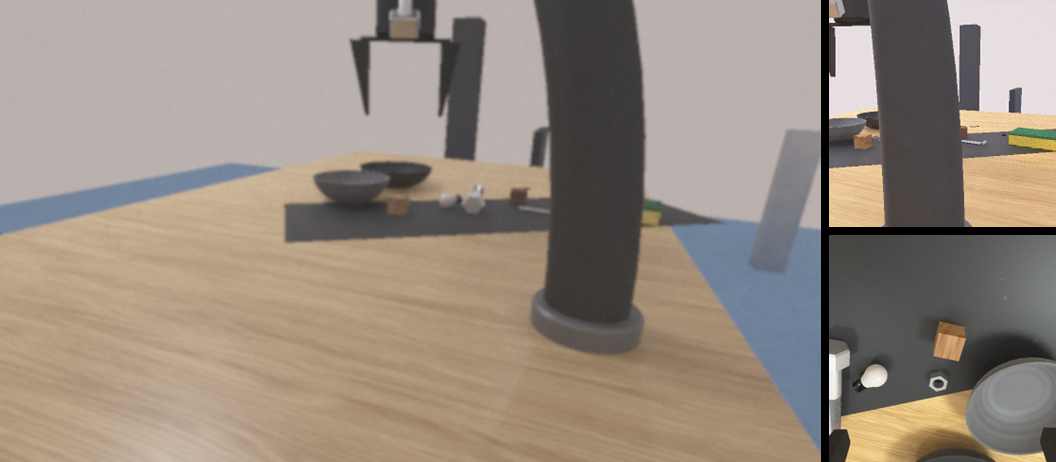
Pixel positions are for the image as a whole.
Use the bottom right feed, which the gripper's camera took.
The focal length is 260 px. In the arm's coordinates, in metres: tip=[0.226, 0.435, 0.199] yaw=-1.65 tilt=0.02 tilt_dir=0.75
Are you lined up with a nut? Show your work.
Nut: at (937, 385)
Spot straight below the gripper: (944, 318)
Gap right in the image ~ -0.009 m
Gap up in the image ~ -0.081 m
Image right, in the arm's axes = (cos(yaw), sin(yaw)) = (cos(-1.65), sin(-1.65)) = (-0.079, -0.997)
Image up, in the arm's axes = (-sin(yaw), cos(yaw)) = (0.997, -0.079)
Move = gap right * image right + gap up * image up = -0.009 * (-0.079, -0.997) + (-0.081) * (0.997, -0.079) = (-0.080, 0.015) m
Target = tip + move = (0.226, 0.435) + (-0.080, 0.015) = (0.146, 0.450) m
Length of the move = sqrt((-0.080)**2 + 0.015**2) = 0.081 m
Lined up (within 0.02 m)? 0.081 >= 0.02, so no
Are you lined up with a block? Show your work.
Block: at (949, 341)
Spot straight below the gripper: (944, 318)
Gap right in the image ~ 0.005 m
Gap up in the image ~ -0.013 m
Image right, in the arm's axes = (cos(yaw), sin(yaw)) = (cos(-1.65), sin(-1.65)) = (-0.079, -0.997)
Image up, in the arm's axes = (-sin(yaw), cos(yaw)) = (0.997, -0.079)
Move = gap right * image right + gap up * image up = 0.005 * (-0.079, -0.997) + (-0.013) * (0.997, -0.079) = (-0.013, -0.004) m
Target = tip + move = (0.226, 0.435) + (-0.013, -0.004) = (0.213, 0.431) m
Length of the move = sqrt((-0.013)**2 + (-0.004)**2) = 0.014 m
Lined up (within 0.02 m)? 0.014 < 0.02, so yes
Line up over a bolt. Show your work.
Bolt: at (832, 367)
Spot straight below the gripper: (944, 318)
Gap right in the image ~ -0.112 m
Gap up in the image ~ -0.038 m
Image right, in the arm's axes = (cos(yaw), sin(yaw)) = (cos(-1.65), sin(-1.65)) = (-0.079, -0.997)
Image up, in the arm's axes = (-sin(yaw), cos(yaw)) = (0.997, -0.079)
Move = gap right * image right + gap up * image up = -0.112 * (-0.079, -0.997) + (-0.038) * (0.997, -0.079) = (-0.029, 0.115) m
Target = tip + move = (0.226, 0.435) + (-0.029, 0.115) = (0.197, 0.550) m
Length of the move = sqrt((-0.029)**2 + 0.115**2) = 0.119 m
Lined up already (within 0.02 m)? 0.119 >= 0.02, so no
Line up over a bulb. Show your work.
Bulb: at (871, 378)
Spot straight below the gripper: (944, 318)
Gap right in the image ~ -0.078 m
Gap up in the image ~ -0.057 m
Image right, in the arm's axes = (cos(yaw), sin(yaw)) = (cos(-1.65), sin(-1.65)) = (-0.079, -0.997)
Image up, in the arm's axes = (-sin(yaw), cos(yaw)) = (0.997, -0.079)
Move = gap right * image right + gap up * image up = -0.078 * (-0.079, -0.997) + (-0.057) * (0.997, -0.079) = (-0.051, 0.082) m
Target = tip + move = (0.226, 0.435) + (-0.051, 0.082) = (0.175, 0.517) m
Length of the move = sqrt((-0.051)**2 + 0.082**2) = 0.097 m
Lined up already (within 0.02 m)? 0.097 >= 0.02, so no
